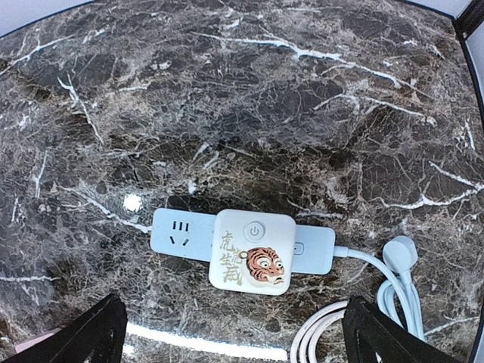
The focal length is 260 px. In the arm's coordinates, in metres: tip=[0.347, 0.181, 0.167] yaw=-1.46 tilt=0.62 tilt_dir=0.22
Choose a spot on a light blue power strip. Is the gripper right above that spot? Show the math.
Light blue power strip: at (182, 234)
Going straight down, the gripper lands at: (244, 277)
Offset right in the image: about -0.061 m
Offset up in the image: about 0.027 m
Image right, in the arm's axes = (cos(yaw), sin(yaw)) = (cos(-1.46), sin(-1.46)) = (0.111, -0.994)
Image up, in the arm's axes = (-sin(yaw), cos(yaw)) = (0.994, 0.111)
Move = offset right * image right + offset up * image up = -0.061 * (0.111, -0.994) + 0.027 * (0.994, 0.111) = (0.020, 0.064) m
Target = tip + move = (0.347, 0.181) + (0.020, 0.064) = (0.367, 0.245) m
Distance to move = sqrt(0.020^2 + 0.064^2) = 0.067 m
Lined up (within 0.02 m)? 0.067 >= 0.02, so no
